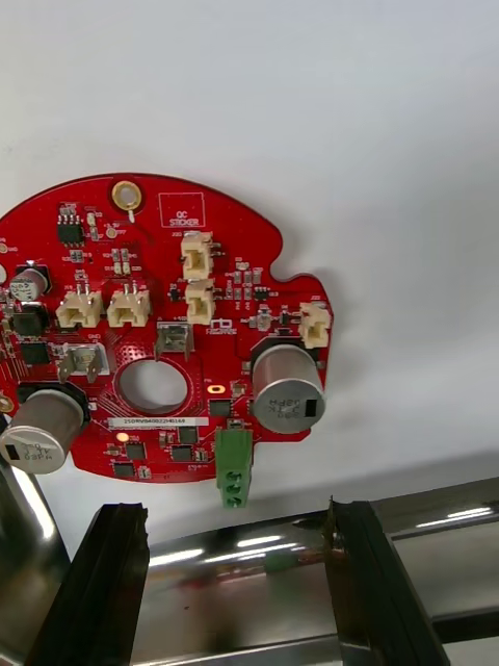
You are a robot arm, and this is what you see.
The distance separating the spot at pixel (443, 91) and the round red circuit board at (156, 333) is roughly 0.088 m.
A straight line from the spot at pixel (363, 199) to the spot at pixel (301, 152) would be 0.019 m long.
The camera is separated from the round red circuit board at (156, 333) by 0.101 m.
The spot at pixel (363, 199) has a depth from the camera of 0.100 m.
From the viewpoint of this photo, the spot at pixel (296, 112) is 0.094 m away.
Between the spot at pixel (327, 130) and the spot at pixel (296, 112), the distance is 0.008 m.
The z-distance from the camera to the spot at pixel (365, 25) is 0.088 m.
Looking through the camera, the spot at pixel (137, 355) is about 0.104 m away.
